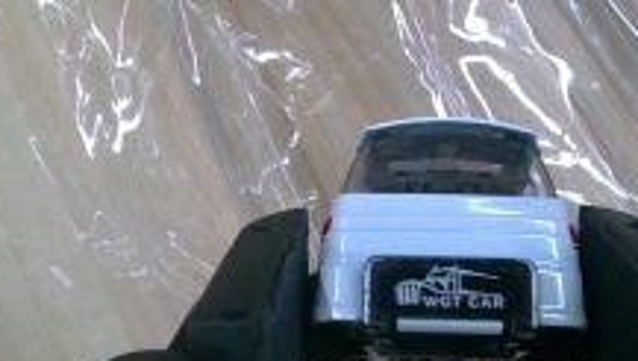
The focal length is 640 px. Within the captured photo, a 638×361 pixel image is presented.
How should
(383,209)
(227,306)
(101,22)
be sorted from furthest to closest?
1. (101,22)
2. (383,209)
3. (227,306)

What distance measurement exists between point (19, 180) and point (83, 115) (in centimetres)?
3.6

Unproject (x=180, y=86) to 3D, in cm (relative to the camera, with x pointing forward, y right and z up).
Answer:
(27.4, -5.6, 3.8)

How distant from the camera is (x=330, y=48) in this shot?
10.81 inches

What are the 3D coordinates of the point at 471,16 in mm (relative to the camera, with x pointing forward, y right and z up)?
(277, 67, 72)

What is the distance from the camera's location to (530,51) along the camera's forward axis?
0.894 ft

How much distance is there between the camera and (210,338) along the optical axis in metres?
0.071

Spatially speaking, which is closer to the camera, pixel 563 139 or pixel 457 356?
pixel 457 356

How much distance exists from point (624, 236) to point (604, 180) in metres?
0.191

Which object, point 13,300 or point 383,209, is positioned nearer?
point 383,209

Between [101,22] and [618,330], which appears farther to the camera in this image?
[101,22]

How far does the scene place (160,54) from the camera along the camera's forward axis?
0.277 m

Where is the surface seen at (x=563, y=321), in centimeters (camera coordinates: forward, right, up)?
(8.7, 3.5, -2.0)

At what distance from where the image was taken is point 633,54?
0.890 ft

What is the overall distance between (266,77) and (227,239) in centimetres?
6.9

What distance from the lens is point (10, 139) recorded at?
27.1 cm

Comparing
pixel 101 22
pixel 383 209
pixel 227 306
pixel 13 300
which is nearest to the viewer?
pixel 227 306

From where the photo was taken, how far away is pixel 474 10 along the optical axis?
0.909 ft

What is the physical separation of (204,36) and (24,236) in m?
0.107

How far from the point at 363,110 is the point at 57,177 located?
12.6 cm

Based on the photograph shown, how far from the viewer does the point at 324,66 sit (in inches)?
10.75

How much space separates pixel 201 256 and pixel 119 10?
0.364 ft

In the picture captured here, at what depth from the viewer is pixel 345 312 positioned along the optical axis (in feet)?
0.299
